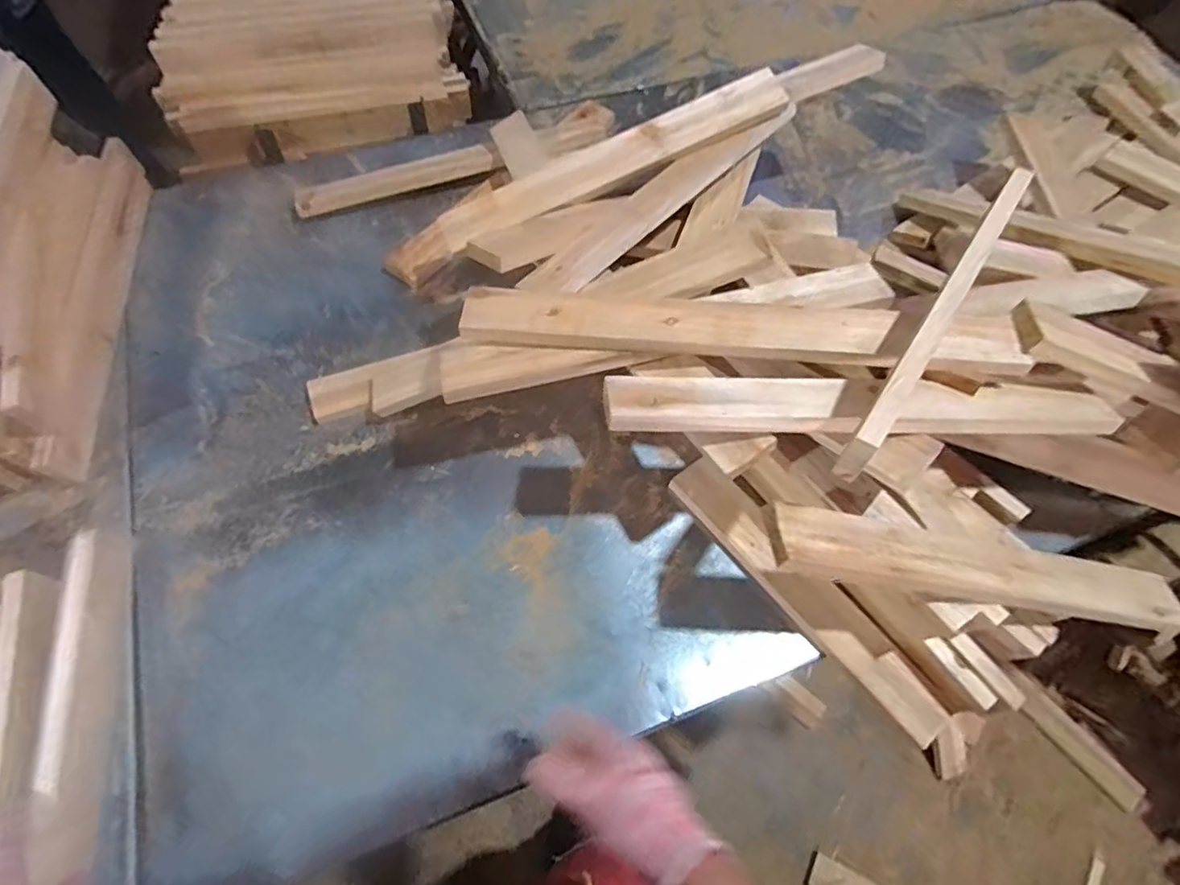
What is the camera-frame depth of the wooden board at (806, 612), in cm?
68.0
